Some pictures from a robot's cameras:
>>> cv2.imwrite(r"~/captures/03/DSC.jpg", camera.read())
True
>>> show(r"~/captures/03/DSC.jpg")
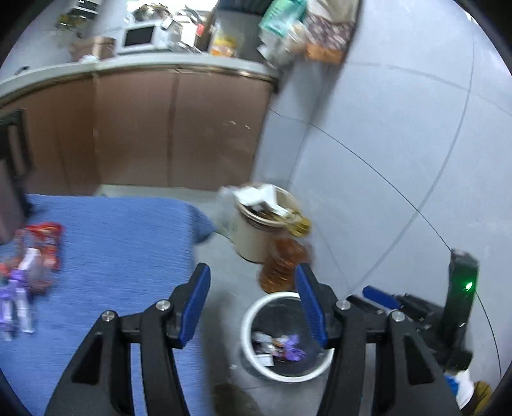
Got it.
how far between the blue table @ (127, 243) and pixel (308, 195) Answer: 66.1 centimetres
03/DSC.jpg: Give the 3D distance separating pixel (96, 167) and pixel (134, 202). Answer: 82.2 centimetres
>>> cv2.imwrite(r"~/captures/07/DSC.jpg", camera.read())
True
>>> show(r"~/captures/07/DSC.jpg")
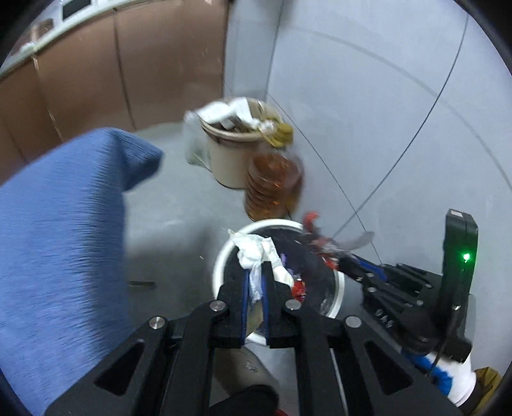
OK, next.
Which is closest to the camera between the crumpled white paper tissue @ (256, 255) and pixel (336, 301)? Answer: The crumpled white paper tissue @ (256, 255)
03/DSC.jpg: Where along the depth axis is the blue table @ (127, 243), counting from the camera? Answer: 26.4 centimetres
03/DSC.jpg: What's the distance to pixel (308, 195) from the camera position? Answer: 76.2 centimetres
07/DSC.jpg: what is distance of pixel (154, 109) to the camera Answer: 74.2 centimetres
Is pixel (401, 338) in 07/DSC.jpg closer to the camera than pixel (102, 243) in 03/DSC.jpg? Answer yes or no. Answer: Yes
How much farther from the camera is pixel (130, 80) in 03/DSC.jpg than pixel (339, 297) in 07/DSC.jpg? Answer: 29.6 centimetres
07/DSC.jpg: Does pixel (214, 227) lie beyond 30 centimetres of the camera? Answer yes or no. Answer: Yes
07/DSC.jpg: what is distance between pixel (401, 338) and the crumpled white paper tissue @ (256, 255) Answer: 12.9 centimetres
